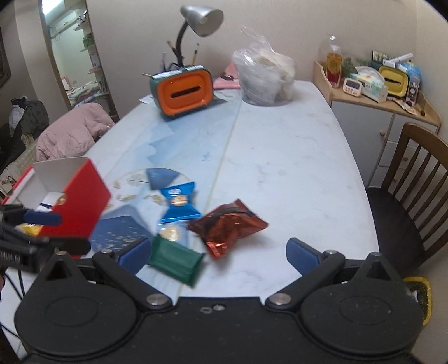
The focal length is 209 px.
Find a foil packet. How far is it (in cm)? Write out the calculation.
Position in the image: (228, 226)
Edge pixels: (202, 241), (250, 210)
Apparent size = sqrt((250 - 202)^2 + (241 - 210)^2) = 57 px
Real size ≈ 8.0 cm
Depth = focal length * real size / apparent size = 209 * 8.0 / 57 = 29.3 cm
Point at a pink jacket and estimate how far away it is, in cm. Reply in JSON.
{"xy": [73, 131], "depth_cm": 90.6}
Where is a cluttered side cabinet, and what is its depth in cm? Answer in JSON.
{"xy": [377, 111], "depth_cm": 58.3}
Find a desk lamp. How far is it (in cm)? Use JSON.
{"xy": [201, 16], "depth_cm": 54.4}
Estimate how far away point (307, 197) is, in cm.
35.6
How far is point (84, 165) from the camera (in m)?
0.33
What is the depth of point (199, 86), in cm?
61.1
